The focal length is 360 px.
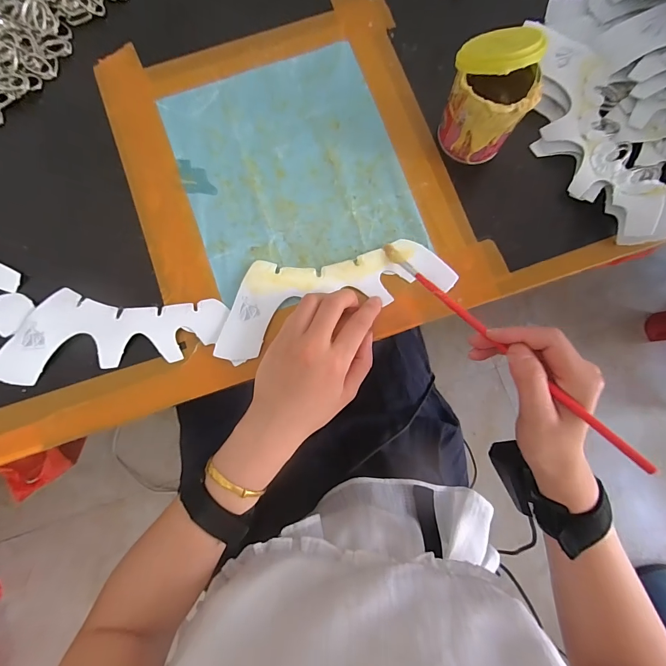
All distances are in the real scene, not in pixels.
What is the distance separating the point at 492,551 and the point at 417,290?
352mm

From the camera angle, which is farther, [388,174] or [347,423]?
[347,423]

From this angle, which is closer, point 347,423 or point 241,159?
point 241,159

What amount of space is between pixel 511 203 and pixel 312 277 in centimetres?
21.9

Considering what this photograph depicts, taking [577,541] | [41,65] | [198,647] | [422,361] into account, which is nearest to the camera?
[198,647]

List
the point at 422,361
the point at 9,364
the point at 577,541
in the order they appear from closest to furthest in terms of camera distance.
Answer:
the point at 577,541 < the point at 9,364 < the point at 422,361

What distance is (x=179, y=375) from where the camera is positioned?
0.32m

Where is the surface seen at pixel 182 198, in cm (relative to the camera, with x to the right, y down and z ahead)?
(-14.6, -13.0, 34.7)

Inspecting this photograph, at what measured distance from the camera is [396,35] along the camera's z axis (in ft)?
1.23

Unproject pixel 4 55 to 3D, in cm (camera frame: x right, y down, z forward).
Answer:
(-32.7, -27.6, 35.5)

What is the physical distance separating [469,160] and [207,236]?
0.26 metres

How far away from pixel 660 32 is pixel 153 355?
53.9 cm

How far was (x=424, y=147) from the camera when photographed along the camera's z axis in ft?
1.16

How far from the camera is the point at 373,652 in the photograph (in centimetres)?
22.3

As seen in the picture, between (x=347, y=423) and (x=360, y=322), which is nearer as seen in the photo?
(x=360, y=322)

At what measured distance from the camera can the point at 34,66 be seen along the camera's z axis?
1.192 ft

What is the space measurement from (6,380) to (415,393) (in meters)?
0.45

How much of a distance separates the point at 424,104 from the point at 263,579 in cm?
46.1

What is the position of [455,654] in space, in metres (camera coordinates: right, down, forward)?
(0.077, 0.202, 0.224)

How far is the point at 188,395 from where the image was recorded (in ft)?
1.04

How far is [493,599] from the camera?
278mm

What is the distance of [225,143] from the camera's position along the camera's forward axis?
355 millimetres

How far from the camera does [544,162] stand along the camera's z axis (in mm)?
356
